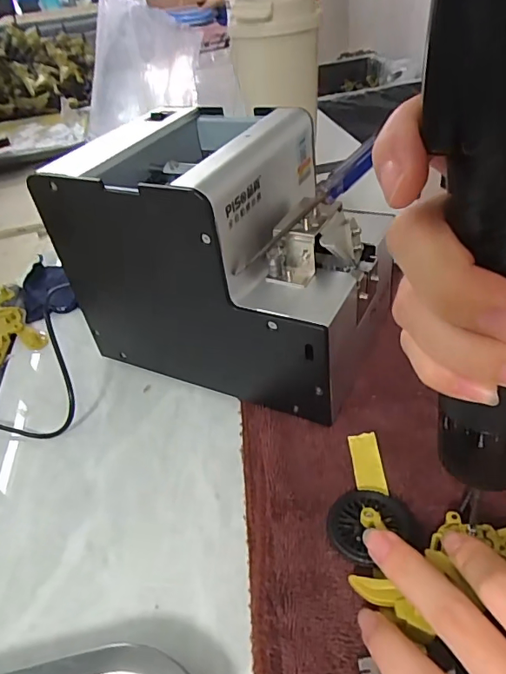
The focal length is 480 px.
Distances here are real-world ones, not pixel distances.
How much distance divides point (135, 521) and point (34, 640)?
68 mm

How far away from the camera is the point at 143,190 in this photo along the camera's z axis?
240 mm

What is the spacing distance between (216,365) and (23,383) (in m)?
0.158

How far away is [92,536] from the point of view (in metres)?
0.260

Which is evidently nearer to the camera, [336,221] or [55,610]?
[55,610]

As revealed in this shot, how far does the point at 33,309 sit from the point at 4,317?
0.078 feet

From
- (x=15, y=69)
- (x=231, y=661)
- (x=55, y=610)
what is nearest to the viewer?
(x=231, y=661)

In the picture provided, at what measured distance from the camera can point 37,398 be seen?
1.126 feet

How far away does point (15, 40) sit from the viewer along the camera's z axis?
98.3 centimetres

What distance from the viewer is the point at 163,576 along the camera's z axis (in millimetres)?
240

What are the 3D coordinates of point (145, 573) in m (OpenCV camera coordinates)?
(-0.053, 0.118, 0.241)

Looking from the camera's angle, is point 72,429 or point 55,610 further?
point 72,429

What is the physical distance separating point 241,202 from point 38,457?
0.201 metres

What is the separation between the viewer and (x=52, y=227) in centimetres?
29.1

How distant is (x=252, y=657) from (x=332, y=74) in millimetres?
1567

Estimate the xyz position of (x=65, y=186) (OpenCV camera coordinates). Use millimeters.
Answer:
(-102, -82, 264)

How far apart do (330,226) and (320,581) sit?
0.192 m

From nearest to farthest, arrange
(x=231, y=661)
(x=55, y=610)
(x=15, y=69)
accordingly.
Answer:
(x=231, y=661) < (x=55, y=610) < (x=15, y=69)

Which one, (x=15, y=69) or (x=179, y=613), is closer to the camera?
(x=179, y=613)

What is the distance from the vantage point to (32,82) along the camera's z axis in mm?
883

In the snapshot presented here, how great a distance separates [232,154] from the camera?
254 millimetres

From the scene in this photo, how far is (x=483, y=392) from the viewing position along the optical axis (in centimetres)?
14.6

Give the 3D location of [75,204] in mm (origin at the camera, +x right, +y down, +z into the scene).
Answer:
(-99, -74, 270)
